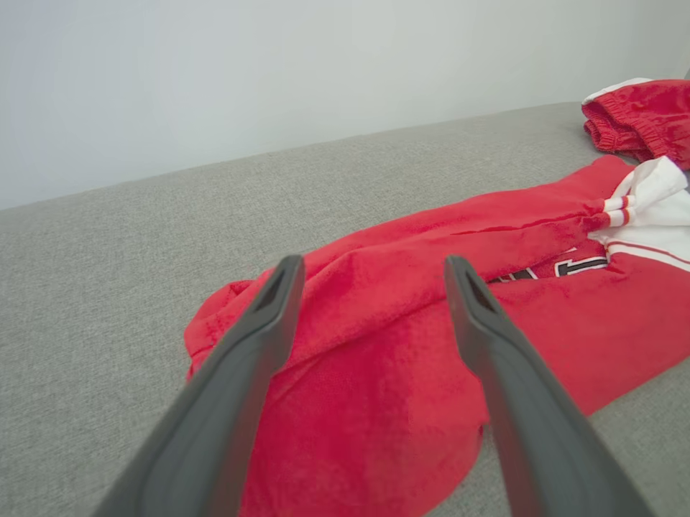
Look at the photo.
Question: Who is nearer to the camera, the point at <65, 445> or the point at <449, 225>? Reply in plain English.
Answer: The closer one is the point at <65, 445>.

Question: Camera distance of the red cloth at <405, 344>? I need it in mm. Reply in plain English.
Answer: That's 163mm.

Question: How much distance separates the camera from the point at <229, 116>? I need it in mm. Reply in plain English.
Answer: Its depth is about 455mm.

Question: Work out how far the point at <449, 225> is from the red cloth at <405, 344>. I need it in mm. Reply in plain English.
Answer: That's roughly 94mm.

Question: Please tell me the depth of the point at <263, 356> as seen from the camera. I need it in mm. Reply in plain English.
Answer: Roughly 79mm from the viewpoint.

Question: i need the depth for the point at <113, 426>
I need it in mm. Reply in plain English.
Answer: Depth: 153mm.

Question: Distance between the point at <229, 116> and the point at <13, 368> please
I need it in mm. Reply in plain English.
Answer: Roughly 370mm.

